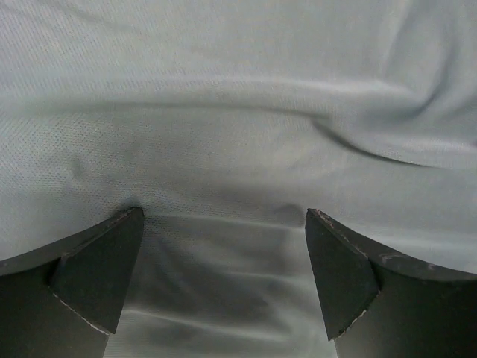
the fabric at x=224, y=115 separation from fingertips: 49 mm
